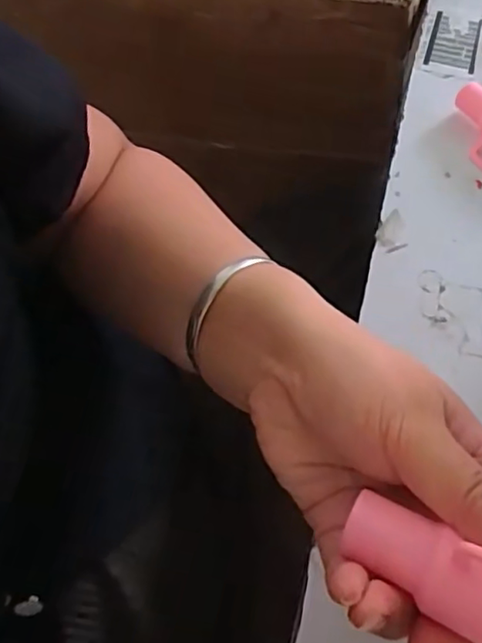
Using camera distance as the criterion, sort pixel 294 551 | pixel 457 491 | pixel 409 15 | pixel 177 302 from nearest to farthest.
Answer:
1. pixel 457 491
2. pixel 177 302
3. pixel 294 551
4. pixel 409 15

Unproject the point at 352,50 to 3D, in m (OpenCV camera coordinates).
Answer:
(0.099, -0.241, 0.494)

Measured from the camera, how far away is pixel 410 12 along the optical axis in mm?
449

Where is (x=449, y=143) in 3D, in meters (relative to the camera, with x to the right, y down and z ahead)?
(0.147, -0.125, 0.393)

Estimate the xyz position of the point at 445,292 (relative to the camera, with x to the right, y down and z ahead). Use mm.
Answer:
(124, -17, 350)

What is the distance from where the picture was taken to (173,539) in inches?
15.40

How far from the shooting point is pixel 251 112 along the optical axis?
58.2cm

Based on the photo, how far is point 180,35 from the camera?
0.520 metres

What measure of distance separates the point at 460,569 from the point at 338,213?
1.718 feet

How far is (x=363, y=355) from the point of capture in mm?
229

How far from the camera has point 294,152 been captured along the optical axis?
618mm

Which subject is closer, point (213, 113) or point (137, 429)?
point (137, 429)

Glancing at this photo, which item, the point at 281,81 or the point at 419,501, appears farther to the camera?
the point at 281,81

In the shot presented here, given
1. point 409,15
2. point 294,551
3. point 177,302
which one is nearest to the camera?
point 177,302

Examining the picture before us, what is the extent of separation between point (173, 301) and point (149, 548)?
159 mm

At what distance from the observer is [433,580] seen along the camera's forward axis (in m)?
0.196

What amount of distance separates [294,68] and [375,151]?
12.9cm

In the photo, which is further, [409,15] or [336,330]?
[409,15]

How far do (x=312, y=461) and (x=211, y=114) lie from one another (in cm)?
44.4

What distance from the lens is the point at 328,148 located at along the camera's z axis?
60.5cm

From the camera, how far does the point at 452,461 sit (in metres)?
0.202

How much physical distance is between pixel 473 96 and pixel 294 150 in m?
0.260

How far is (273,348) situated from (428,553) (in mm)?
93
